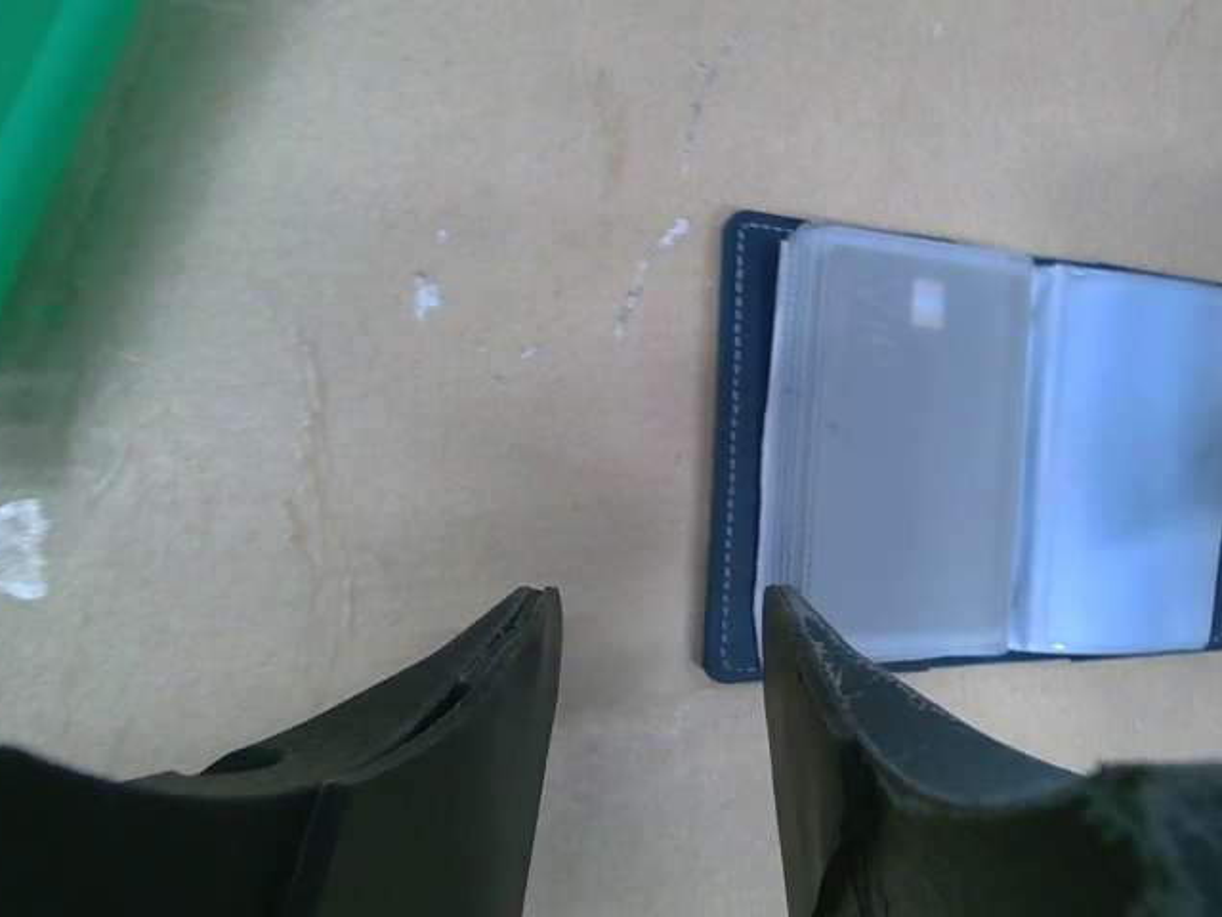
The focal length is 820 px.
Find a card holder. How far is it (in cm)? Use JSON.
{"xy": [1001, 453], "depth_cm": 19.5}
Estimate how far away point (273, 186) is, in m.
0.153
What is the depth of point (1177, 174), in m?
0.226
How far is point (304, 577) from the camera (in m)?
0.157
